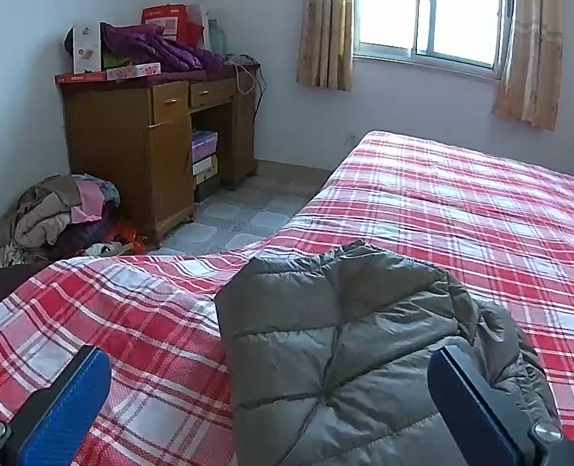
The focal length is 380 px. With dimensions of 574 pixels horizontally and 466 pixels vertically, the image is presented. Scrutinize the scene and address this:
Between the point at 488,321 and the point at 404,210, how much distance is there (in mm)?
484

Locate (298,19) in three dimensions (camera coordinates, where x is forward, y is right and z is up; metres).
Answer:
(2.177, 0.086, 1.355)

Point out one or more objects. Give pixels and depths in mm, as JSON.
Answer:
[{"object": "red plaid bed", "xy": [545, 233], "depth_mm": 742}, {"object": "grey quilted puffer jacket", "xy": [364, 407], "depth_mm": 241}, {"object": "wooden desk", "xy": [158, 146], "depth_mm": 1599}]

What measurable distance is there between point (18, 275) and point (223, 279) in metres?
0.322

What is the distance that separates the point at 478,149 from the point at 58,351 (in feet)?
7.747

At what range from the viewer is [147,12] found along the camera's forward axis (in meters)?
1.954

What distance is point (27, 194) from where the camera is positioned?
4.668 ft

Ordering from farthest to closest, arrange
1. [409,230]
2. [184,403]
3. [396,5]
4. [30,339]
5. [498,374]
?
[396,5] > [409,230] > [30,339] > [184,403] > [498,374]

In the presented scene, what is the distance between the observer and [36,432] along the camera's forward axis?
0.062 m

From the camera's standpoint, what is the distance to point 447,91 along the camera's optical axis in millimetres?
2064

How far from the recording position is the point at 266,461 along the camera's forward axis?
232 millimetres

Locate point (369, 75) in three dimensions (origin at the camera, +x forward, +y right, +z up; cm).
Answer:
(219.5, 51.9, 97.1)

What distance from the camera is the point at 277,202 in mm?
2294

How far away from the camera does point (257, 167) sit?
2.692 m

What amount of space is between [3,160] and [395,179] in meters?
1.601

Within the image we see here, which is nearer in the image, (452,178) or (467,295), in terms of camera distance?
(467,295)

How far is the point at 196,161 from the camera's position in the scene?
201.8 cm

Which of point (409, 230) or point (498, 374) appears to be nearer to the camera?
point (498, 374)
